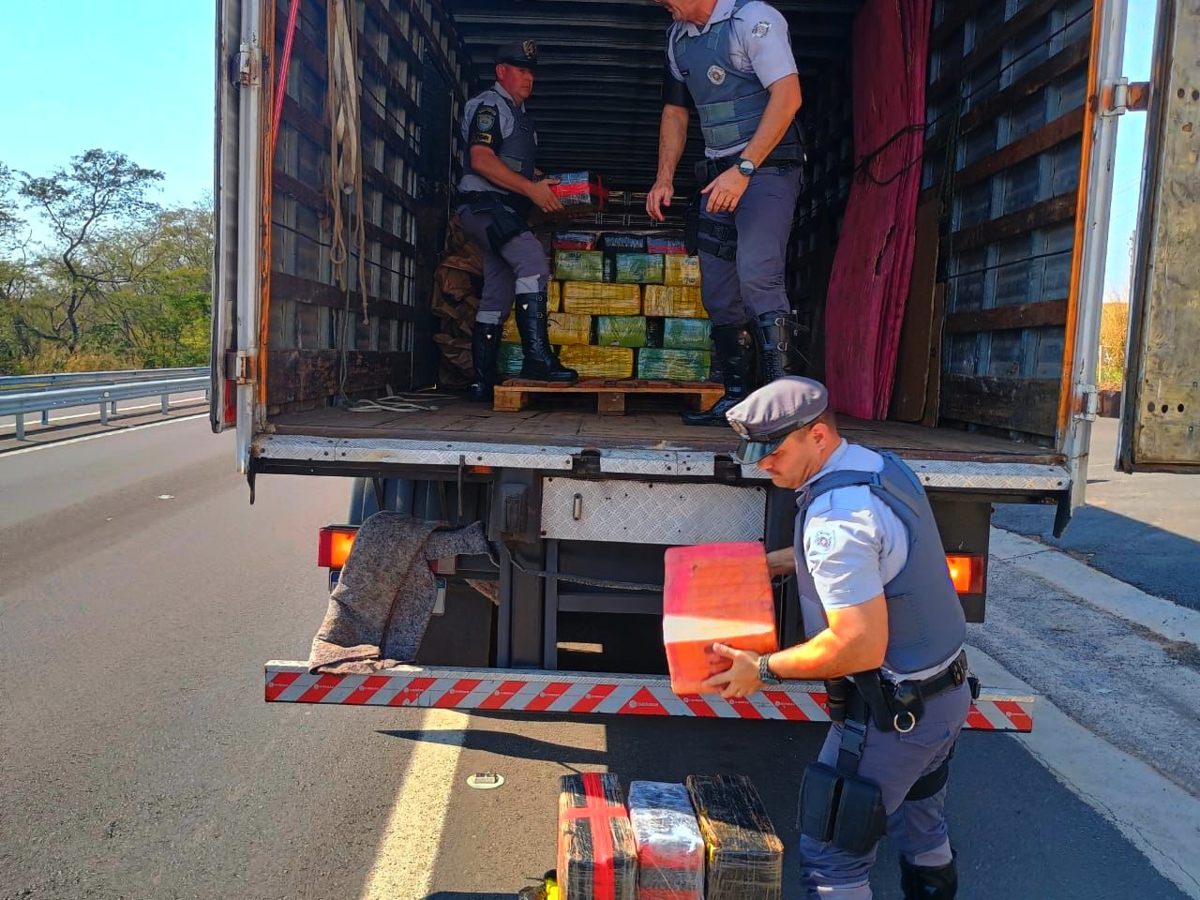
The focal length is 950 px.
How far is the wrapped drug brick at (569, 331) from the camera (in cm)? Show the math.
Edges: (548, 328), (591, 328)
True span: about 29.1 cm
Span in the image = 591 - 548 = 43 px
Distance = focal length * true span / span in the image = 950 * 29.1 / 43 = 642.9 cm
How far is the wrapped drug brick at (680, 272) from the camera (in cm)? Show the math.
Edges: (664, 270), (700, 270)
True span: about 24.1 cm
Span in the image = 700 - 664 = 36 px
Distance = focal length * true span / span in the image = 950 * 24.1 / 36 = 636.0 cm
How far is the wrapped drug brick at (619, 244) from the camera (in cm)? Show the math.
Edges: (598, 242), (646, 244)
True span: about 32.2 cm
Span in the image = sqrt((646 - 598)^2 + (244 - 242)^2) = 48 px
Distance = focal length * true span / span in the image = 950 * 32.2 / 48 = 637.3 cm
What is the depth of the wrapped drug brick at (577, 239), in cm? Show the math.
Edges: (552, 240), (596, 241)
True span: about 29.4 cm
Span in the image = sqrt((596 - 552)^2 + (241 - 240)^2) = 44 px
Distance = focal length * true span / span in the image = 950 * 29.4 / 44 = 634.8 cm
